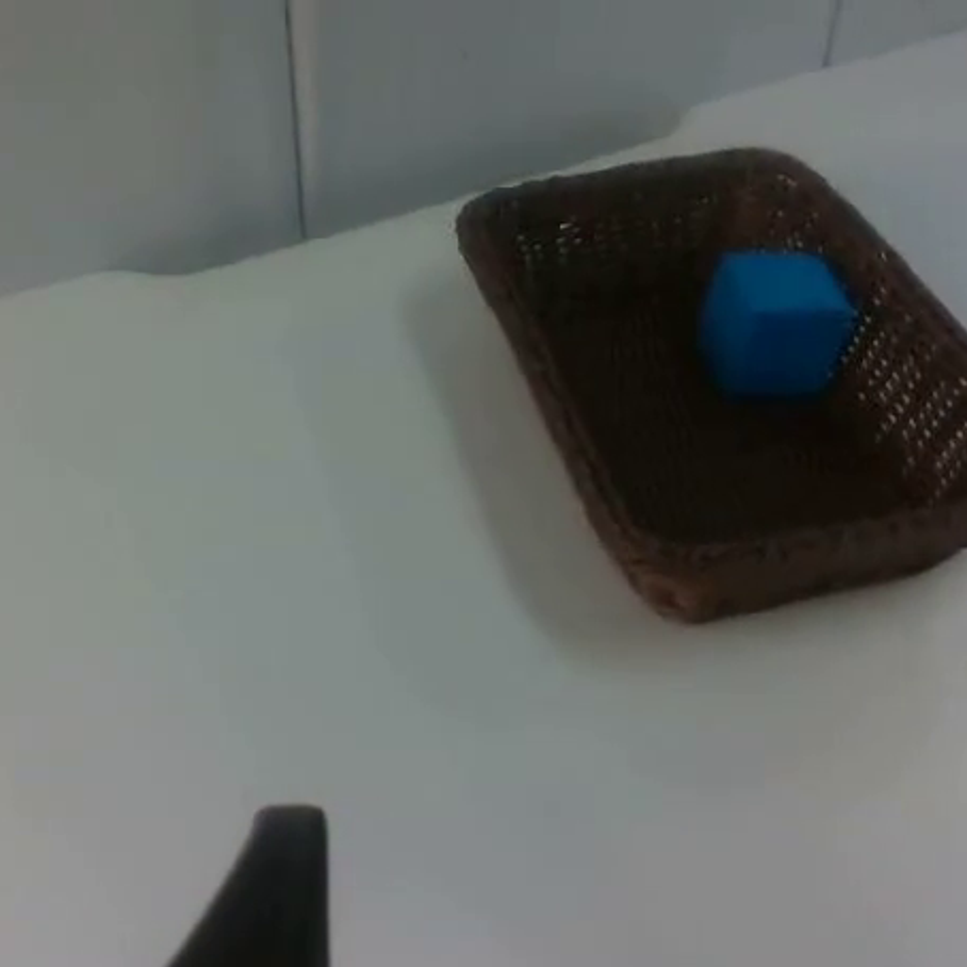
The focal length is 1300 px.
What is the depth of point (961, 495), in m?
0.56
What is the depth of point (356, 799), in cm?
49.9
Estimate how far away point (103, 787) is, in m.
0.51
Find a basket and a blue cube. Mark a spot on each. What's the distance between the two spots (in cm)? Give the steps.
Basket: pixel (561, 412), depth ≈ 55.8 cm
Blue cube: pixel (780, 320), depth ≈ 60.5 cm
Gap across the image ≈ 11.8 cm
Depth gap = 60.5 − 55.8 = 4.7 cm
Distance = √(gap across the image² + depth gap²) = √(11.8² + 4.7²) = 12.7 cm
